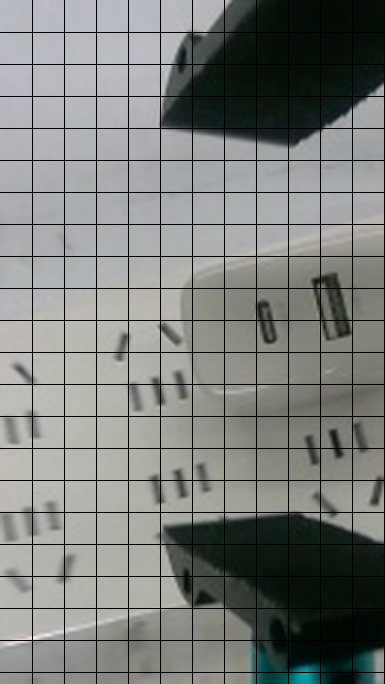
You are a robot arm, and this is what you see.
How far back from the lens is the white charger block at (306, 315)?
about 15.8 cm
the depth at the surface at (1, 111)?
about 22.7 cm
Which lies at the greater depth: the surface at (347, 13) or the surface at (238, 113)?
the surface at (238, 113)
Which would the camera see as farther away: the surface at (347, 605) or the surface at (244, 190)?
the surface at (244, 190)
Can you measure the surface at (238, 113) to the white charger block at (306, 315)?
about 6.0 cm
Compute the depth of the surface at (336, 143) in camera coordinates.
about 20.4 cm
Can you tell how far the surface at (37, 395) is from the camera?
about 17.6 cm
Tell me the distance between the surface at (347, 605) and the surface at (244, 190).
about 15.3 cm
